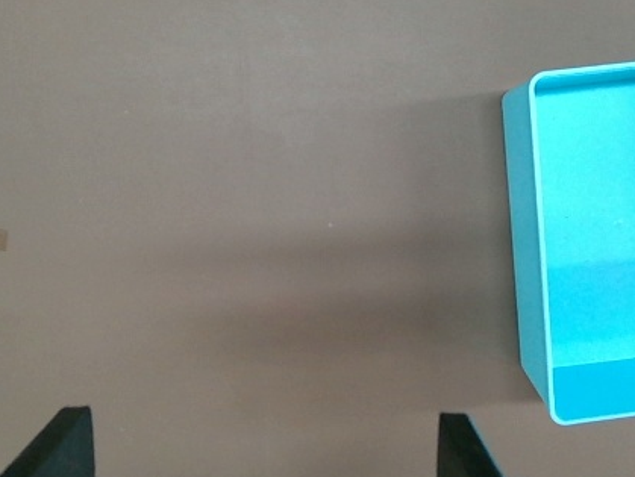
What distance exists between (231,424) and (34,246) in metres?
0.285

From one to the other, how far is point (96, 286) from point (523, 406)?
47.9 cm

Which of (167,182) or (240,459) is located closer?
(167,182)

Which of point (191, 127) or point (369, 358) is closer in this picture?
point (191, 127)

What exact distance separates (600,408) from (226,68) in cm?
49.2

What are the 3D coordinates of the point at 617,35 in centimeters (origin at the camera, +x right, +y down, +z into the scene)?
(30.4, -20.6, 58.5)

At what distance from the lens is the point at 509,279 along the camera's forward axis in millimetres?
626

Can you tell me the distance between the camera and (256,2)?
57.3 cm

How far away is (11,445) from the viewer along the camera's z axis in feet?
2.128

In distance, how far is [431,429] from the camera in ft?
2.144

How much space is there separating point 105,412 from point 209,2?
45.0 cm

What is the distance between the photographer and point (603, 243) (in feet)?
2.037

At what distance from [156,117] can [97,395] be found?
308mm

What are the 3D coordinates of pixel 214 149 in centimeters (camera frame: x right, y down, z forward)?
(-10.6, -9.2, 59.7)

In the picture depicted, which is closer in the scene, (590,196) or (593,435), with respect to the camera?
(590,196)

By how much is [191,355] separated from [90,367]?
0.111 metres

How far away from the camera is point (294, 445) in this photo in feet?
2.146

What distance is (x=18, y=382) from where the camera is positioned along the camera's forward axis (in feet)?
2.087

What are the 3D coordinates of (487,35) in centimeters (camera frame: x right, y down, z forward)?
(17.1, -20.5, 58.3)

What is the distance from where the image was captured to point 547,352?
1.778 ft

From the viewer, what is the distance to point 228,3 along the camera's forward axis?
0.573 meters
